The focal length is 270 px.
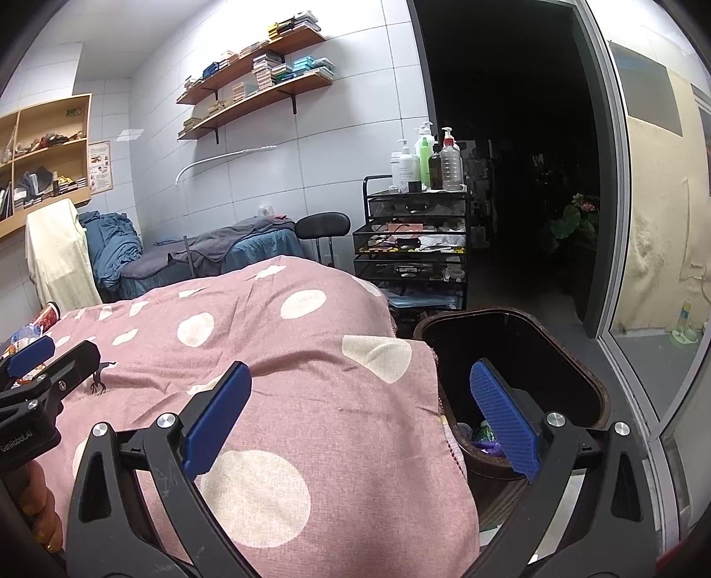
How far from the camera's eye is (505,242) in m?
3.152

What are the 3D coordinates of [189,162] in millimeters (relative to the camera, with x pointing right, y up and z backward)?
(-1378, 996, -1713)

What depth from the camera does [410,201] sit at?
848mm

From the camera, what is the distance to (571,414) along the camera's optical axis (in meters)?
0.256

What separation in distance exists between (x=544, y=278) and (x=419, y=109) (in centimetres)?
192.9

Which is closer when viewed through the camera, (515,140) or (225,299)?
(225,299)

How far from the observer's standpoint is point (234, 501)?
4.44 inches

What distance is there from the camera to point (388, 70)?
106.1 centimetres

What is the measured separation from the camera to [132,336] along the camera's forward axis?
38.2 cm

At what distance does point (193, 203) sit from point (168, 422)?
2325mm

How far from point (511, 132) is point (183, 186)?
3.097 meters

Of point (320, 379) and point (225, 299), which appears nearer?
point (320, 379)

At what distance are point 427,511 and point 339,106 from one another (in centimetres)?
156.4

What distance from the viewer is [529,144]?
6.925 feet

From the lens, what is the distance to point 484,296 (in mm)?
2002

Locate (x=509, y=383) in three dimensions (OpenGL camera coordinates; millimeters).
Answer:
(278, -180, -434)

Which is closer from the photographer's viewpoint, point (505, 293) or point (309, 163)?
point (309, 163)
